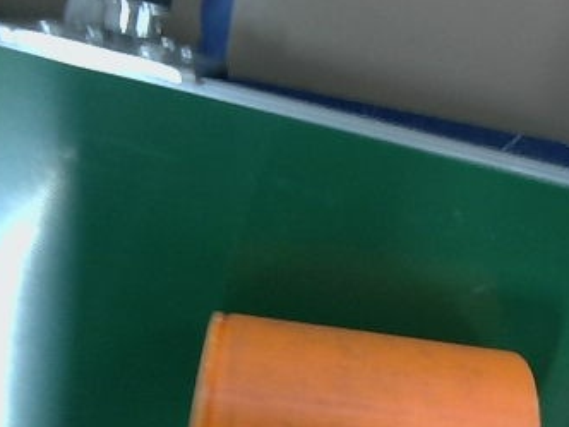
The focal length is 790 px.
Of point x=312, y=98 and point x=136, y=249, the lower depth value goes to point x=136, y=249.
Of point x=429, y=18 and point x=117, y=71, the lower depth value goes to point x=117, y=71.
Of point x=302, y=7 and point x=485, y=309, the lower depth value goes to point x=485, y=309.
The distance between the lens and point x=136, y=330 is 23 cm.
